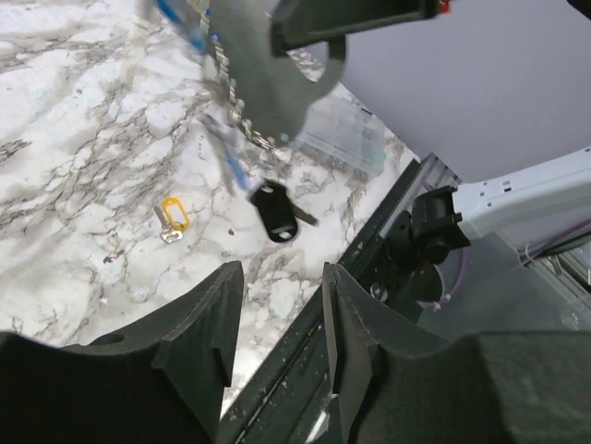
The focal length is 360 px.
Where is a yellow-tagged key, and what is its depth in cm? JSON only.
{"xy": [171, 203], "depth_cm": 46.6}
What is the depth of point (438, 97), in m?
0.71
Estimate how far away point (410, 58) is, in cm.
70.0
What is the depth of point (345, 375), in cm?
10.0
